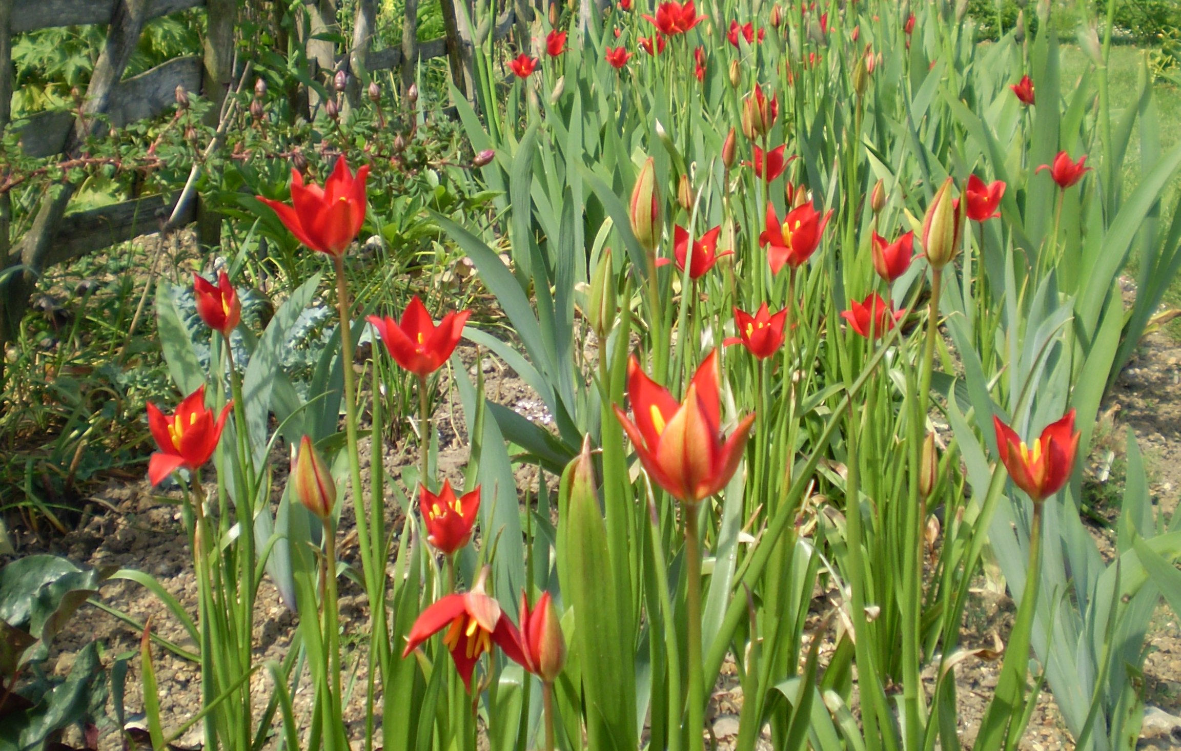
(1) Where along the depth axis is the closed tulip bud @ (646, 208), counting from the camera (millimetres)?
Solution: about 840 millimetres
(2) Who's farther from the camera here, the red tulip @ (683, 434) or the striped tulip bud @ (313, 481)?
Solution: the striped tulip bud
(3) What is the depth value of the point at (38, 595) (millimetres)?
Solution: about 959 millimetres
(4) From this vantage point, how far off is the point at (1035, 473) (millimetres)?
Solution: about 729 millimetres
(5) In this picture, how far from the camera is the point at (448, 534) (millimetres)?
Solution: about 724 millimetres
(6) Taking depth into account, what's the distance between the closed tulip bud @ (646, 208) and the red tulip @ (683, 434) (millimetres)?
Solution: about 272 millimetres
